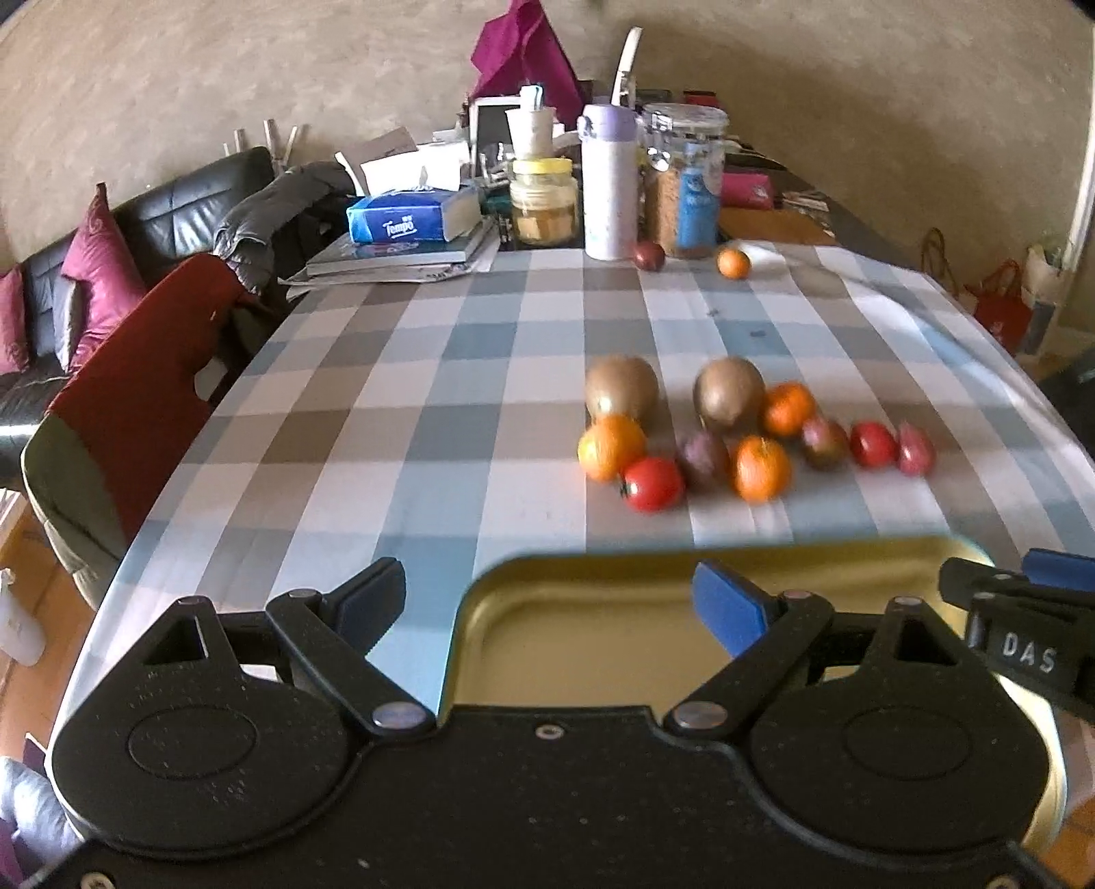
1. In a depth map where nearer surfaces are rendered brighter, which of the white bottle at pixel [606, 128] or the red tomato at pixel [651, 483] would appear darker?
The white bottle
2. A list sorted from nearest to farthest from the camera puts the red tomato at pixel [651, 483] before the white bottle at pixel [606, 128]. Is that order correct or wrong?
Correct
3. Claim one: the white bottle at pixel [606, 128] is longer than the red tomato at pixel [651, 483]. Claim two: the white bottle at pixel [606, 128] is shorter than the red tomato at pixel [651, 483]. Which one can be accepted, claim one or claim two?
Claim one
